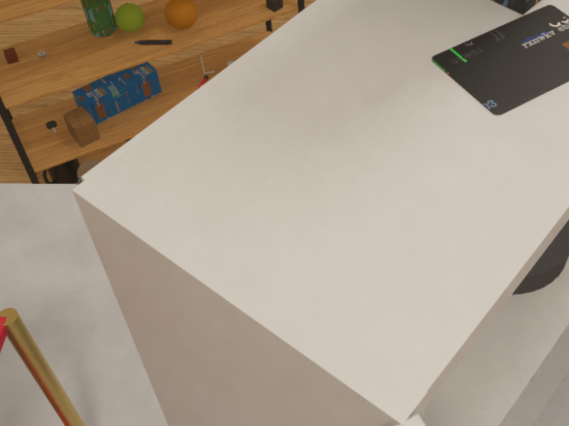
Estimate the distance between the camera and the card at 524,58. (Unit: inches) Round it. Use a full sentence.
The distance between the lens and the card at 524,58 is 16 inches.
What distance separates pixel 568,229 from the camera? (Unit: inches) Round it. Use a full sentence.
Pixel 568,229 lies at roughly 24 inches from the camera.
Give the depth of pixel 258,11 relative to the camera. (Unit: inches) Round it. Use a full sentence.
Measured from the camera, pixel 258,11 is 78 inches away.
